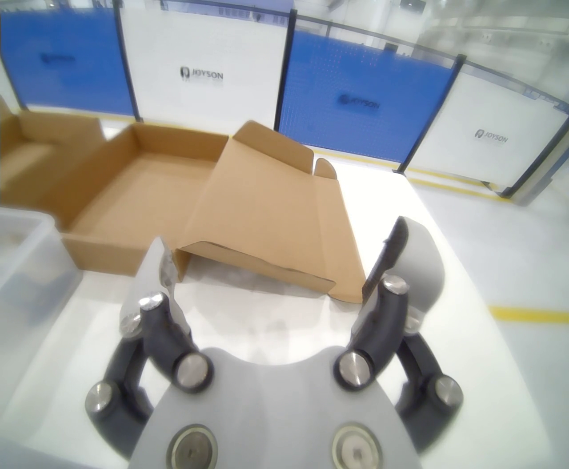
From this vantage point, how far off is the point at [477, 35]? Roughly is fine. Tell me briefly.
That's 1.6 m.
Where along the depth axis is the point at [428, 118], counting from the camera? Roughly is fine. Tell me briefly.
Looks like 2.1 m.
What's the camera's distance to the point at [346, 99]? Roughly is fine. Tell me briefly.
It's roughly 2.0 m from the lens.
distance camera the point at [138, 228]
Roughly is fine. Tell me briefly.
Estimated at 0.3 m.
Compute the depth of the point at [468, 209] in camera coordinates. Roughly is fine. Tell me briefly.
Looks like 2.2 m.
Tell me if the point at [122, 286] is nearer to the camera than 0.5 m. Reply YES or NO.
YES.
